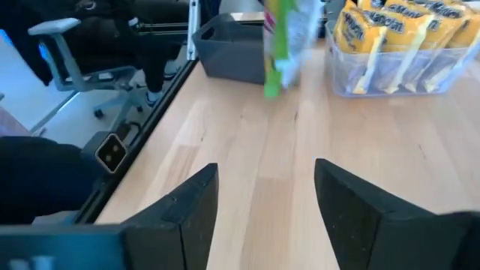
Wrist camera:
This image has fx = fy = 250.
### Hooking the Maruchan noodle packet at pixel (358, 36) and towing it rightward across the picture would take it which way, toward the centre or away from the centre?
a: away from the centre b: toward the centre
a

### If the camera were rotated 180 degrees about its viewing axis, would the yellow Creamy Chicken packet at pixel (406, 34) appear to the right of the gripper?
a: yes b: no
b

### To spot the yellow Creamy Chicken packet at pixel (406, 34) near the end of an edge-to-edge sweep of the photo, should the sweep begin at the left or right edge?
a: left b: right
a

